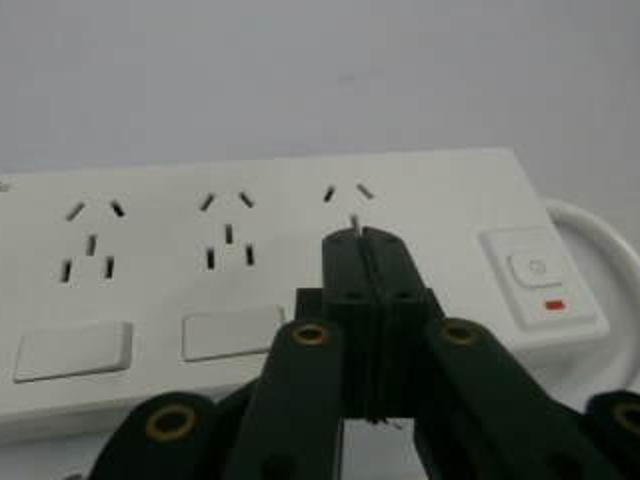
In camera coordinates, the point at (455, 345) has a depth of 2.8 inches.
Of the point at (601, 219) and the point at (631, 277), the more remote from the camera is the point at (601, 219).
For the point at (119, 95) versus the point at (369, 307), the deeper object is the point at (119, 95).
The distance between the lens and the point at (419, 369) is 3.0 inches.
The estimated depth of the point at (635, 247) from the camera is 7.6 inches.
